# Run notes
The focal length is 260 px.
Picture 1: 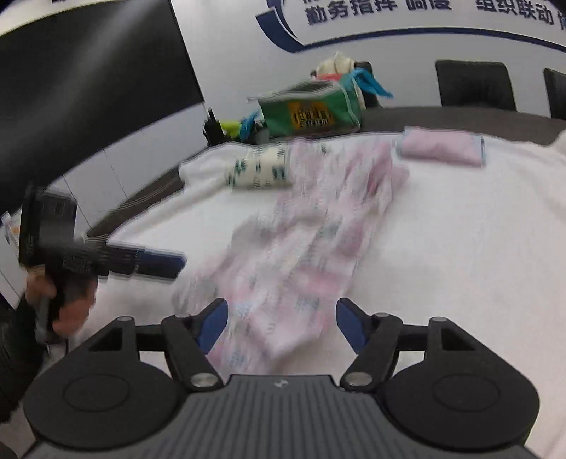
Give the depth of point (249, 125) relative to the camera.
86.1 cm

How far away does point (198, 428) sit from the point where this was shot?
4.1 cm

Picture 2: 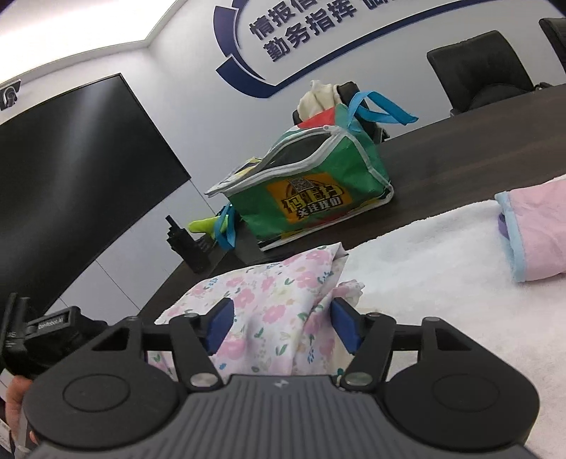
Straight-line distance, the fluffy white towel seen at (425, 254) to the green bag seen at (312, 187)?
20.9 cm

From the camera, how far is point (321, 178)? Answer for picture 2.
38.0 cm

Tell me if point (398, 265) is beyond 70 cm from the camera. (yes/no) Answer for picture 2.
No

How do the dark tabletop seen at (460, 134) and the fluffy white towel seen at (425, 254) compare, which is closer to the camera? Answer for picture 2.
The fluffy white towel

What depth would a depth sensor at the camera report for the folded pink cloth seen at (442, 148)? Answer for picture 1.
38.1 cm

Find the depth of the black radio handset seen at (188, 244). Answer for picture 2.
61.8 cm

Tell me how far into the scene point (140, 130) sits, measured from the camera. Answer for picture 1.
185.3 cm

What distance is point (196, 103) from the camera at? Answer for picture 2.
244.1 cm

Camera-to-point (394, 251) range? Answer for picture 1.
25.6 cm

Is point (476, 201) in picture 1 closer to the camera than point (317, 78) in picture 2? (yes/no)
Yes

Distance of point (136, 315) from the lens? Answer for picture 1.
28.2 cm

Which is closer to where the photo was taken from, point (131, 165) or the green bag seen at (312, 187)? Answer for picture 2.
The green bag seen at (312, 187)

